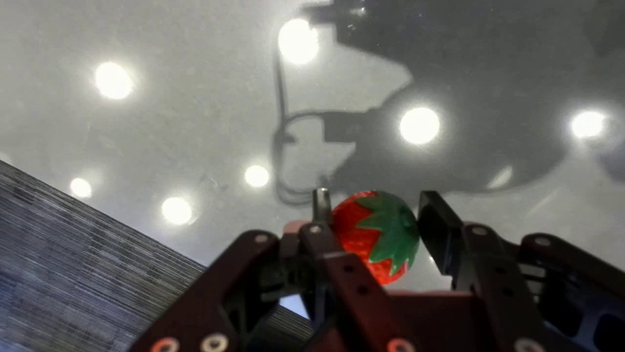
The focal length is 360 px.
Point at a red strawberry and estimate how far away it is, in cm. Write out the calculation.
Pixel: (377, 237)
Endpoints: (346, 198), (412, 262)
Size in the image = √((412 - 346)² + (262 - 198)²) = 92 px
Actual size ≈ 4.1 cm
Distance from the camera = focal length × actual size / size in the image = 360 × 4.1 / 92 = 16.0 cm
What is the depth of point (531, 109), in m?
0.32
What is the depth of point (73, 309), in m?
2.21
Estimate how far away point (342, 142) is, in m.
0.36
